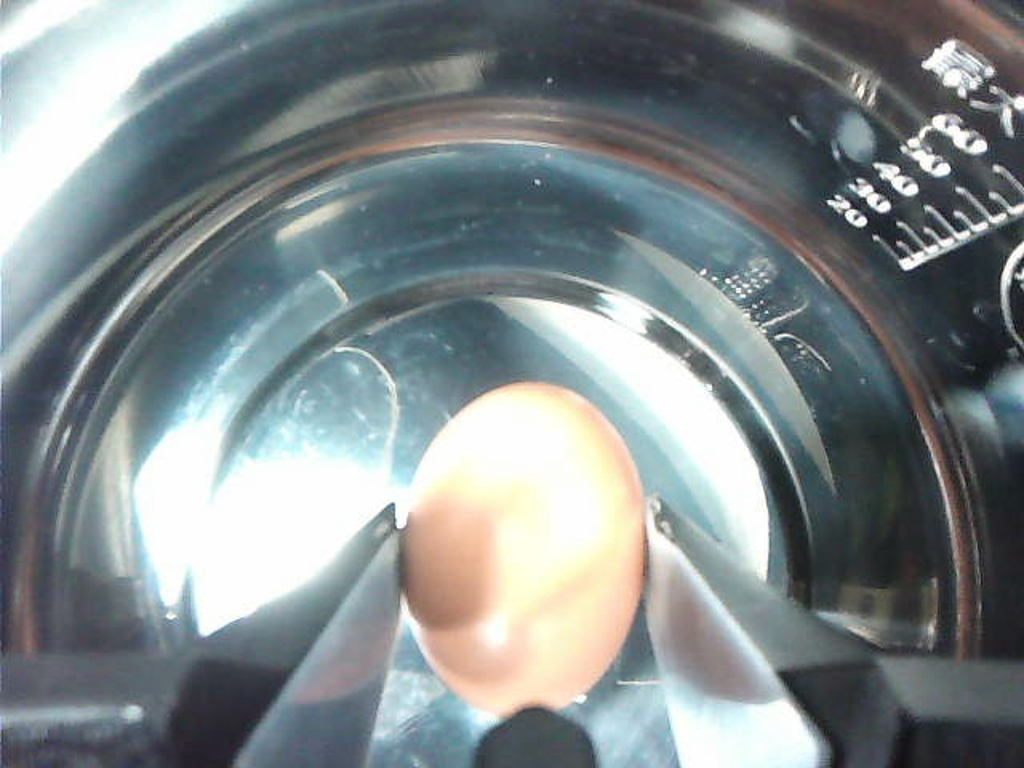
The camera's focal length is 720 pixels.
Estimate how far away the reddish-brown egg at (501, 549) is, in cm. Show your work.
Actual size ≈ 3.9 cm
Edges: (403, 552), (645, 545)
Size in pixels = sqrt((645 - 403)^2 + (552 - 545)^2) = 242 px
Depth = focal length * actual size / size in pixels = 720 * 3.9 / 242 = 11.6 cm
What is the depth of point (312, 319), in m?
0.169
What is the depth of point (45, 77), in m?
0.093
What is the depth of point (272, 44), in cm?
10.7
